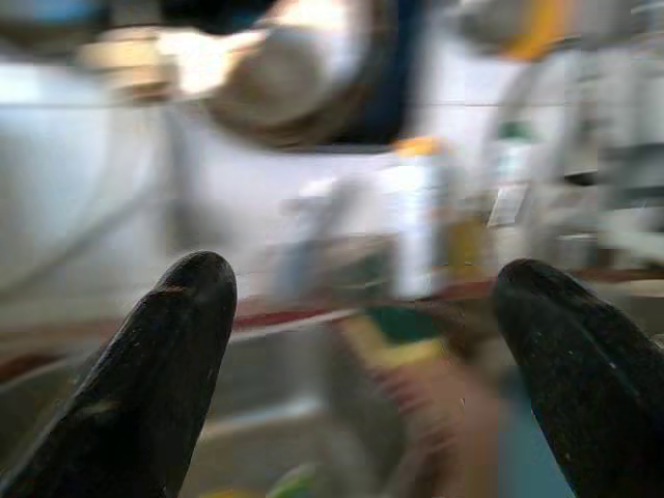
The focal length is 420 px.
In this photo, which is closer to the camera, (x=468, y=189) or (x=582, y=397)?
(x=582, y=397)

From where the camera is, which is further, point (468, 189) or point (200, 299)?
point (468, 189)

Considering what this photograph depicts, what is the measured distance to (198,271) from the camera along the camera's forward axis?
88 mm

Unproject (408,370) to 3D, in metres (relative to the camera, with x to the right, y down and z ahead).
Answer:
(0.084, 0.145, 0.488)

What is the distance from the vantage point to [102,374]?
0.194ft

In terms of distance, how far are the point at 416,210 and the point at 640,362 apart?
58.8 cm

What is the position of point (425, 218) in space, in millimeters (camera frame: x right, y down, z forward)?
(145, -46, 677)

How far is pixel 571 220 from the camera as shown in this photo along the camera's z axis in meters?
0.78

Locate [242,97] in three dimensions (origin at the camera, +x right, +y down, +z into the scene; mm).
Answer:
(-118, -188, 526)

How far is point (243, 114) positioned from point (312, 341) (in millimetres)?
317

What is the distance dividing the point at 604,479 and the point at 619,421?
0.01 m

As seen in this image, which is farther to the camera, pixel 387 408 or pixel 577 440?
pixel 387 408

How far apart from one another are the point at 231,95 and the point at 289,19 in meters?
0.12

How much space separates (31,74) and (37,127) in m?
0.06

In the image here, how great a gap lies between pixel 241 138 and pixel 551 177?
0.59 m

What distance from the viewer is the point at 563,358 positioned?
0.245 feet

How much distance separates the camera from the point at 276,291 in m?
0.61

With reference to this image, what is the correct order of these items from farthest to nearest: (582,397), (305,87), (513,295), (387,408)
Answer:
(305,87) > (387,408) > (513,295) > (582,397)

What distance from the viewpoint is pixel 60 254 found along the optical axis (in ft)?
1.79

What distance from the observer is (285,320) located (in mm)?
601

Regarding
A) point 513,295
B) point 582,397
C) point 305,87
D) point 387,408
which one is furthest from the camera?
point 305,87

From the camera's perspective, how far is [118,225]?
56.1cm

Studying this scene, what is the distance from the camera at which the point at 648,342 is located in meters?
0.07
